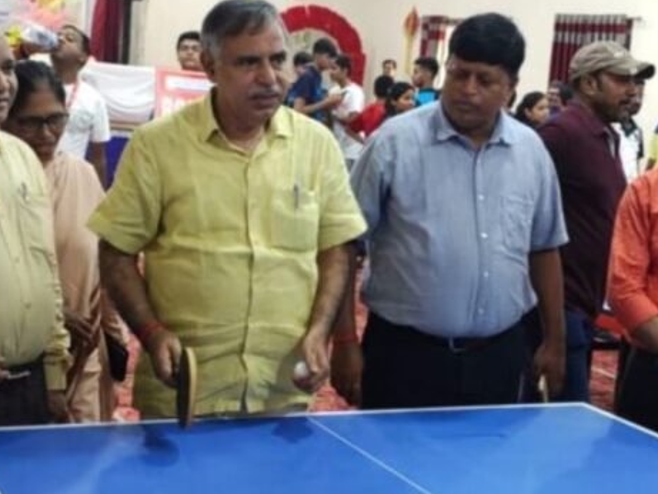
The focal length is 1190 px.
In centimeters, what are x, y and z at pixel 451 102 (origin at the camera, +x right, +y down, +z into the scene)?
(34, -40, 328)

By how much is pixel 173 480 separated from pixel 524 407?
117cm

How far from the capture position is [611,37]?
40.8ft

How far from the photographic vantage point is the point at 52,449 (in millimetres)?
2503

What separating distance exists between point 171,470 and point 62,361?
746 mm

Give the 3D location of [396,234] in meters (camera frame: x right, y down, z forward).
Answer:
(0.19, -0.03, 3.30)

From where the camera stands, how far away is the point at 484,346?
131 inches

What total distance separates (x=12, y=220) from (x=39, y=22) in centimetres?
1319

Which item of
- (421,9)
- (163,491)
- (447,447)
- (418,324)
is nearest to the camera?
(163,491)

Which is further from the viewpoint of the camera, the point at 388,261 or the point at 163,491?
the point at 388,261

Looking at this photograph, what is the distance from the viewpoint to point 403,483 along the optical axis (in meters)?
2.45

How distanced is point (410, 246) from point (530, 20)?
36.1ft

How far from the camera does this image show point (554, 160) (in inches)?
165

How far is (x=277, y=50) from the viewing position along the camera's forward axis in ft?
9.38

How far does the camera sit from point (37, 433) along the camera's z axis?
2609 millimetres

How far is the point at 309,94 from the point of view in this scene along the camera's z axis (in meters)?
10.6

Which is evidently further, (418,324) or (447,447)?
(418,324)

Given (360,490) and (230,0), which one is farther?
(230,0)

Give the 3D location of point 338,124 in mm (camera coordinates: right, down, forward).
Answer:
(87, -1065, 10432)

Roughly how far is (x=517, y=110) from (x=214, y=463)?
7.68 m

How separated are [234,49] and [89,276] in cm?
103

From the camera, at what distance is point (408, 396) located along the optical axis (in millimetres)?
3313

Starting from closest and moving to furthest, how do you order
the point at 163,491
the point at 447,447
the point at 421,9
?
the point at 163,491 < the point at 447,447 < the point at 421,9
